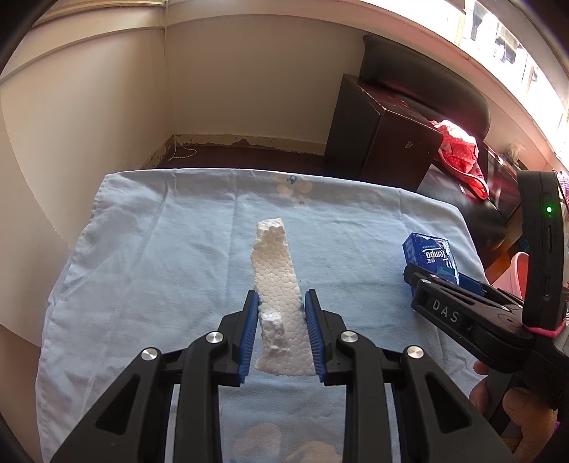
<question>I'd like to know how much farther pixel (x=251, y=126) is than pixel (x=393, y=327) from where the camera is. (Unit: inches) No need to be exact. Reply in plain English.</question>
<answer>Close to 39 inches.</answer>
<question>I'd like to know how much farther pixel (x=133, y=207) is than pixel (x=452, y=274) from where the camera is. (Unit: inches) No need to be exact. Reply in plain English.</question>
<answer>Close to 2 inches.</answer>
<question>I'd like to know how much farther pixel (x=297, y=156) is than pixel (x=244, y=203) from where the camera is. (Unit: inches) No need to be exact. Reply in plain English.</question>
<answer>Close to 39 inches.</answer>
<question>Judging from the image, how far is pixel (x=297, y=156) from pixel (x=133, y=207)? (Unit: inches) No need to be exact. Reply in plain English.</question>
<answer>Best guess: 45 inches.</answer>
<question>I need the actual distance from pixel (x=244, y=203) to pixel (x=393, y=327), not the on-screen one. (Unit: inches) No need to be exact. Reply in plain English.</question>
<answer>Around 8 inches, point to point.</answer>
